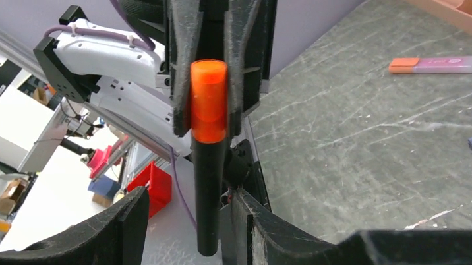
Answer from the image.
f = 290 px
Looking at the picture, what's the actual width of the orange cap @ <209, 70>, in cm?
Answer: Looks like 1.5 cm.
Along whichever side is longest, how long is the orange cap @ <209, 70>, in cm?
Answer: around 3.6 cm
